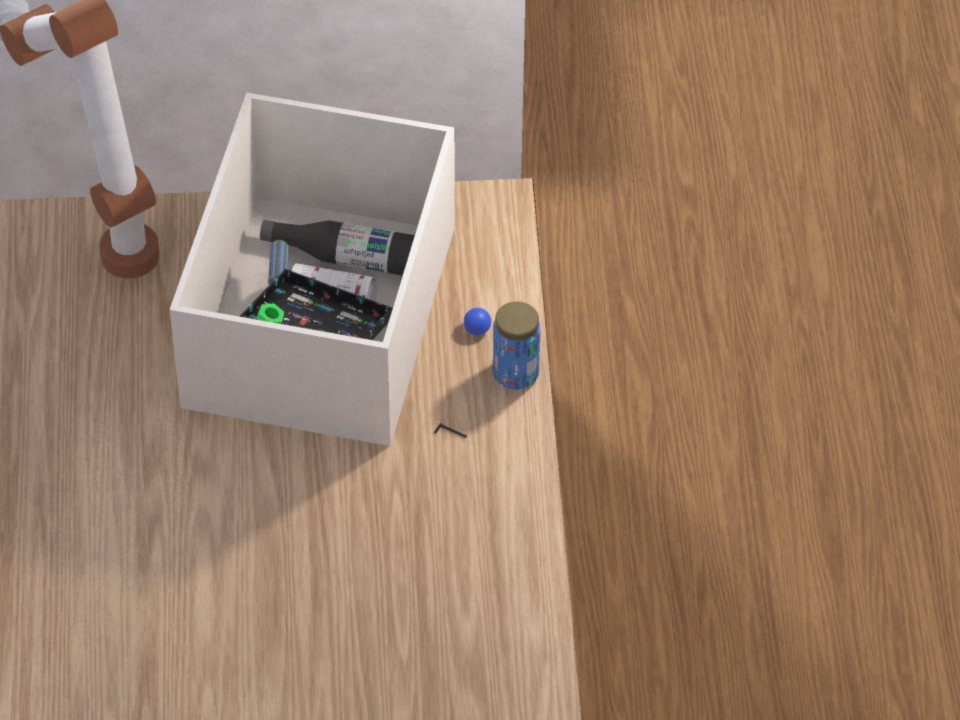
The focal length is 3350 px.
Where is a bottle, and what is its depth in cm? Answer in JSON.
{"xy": [345, 244], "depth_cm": 476.6}
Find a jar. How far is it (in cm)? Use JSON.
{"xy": [516, 345], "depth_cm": 459.4}
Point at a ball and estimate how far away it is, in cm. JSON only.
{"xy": [477, 321], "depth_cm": 470.9}
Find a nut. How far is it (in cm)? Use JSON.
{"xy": [271, 312], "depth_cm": 458.2}
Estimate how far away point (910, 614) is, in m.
5.506
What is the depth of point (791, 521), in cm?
561.8
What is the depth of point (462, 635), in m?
4.432
